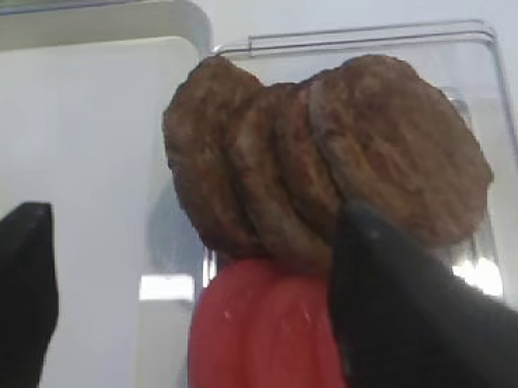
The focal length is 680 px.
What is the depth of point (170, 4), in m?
0.39
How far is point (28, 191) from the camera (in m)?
0.37
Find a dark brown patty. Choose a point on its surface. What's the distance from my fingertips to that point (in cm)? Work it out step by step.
Where the fingertips would meet: pixel (193, 253), depth ≈ 12.2 cm
Dark brown patty: pixel (398, 147), depth ≈ 29.5 cm
Forward = object depth − fingertip depth = 29.5 − 12.2 = 17.3 cm
Right of the fingertips ≈ 8.8 cm
Down from the fingertips ≈ -1.0 cm
Distance = √(forward² + right² + down²) = √(17.3² + 8.8² + (-1.0)²) = 19.4 cm
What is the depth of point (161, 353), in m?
0.32
